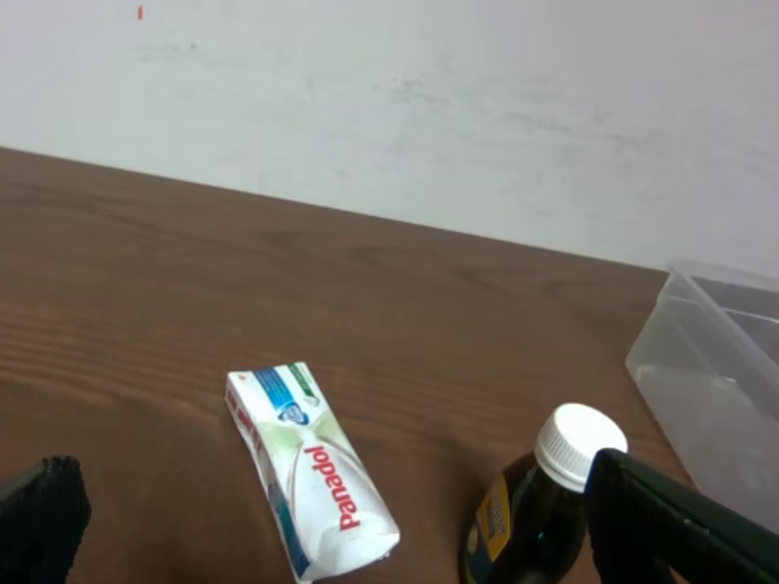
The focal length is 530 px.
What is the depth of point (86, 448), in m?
0.29
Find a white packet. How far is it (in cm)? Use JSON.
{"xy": [340, 532], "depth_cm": 24.2}
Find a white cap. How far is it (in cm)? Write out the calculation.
Position in the image: (581, 430)
Edge pixels: (545, 472), (606, 416)
Size in pixels = sqrt((606 - 545)**2 + (472 - 416)**2) = 83 px
Real size ~ 3.5 cm
Distance from the camera = focal length * real size / size in pixels = 530 * 3.5 / 83 = 22.3 cm
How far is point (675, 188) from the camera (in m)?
0.59
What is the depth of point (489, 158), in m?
0.58
